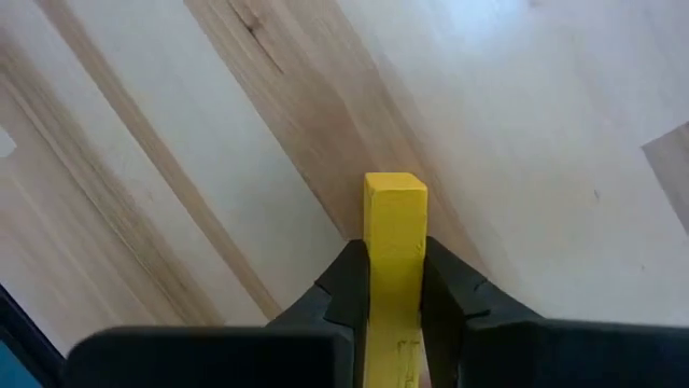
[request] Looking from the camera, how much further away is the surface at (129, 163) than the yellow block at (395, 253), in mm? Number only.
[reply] 37
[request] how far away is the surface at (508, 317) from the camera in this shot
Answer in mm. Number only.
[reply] 61
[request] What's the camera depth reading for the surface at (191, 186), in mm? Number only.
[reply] 124
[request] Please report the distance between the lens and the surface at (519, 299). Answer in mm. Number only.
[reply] 115
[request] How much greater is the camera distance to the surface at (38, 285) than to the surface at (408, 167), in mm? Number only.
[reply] 39
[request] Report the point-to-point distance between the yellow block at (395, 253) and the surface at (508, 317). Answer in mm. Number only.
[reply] 34
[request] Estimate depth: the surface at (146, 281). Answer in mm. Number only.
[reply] 139
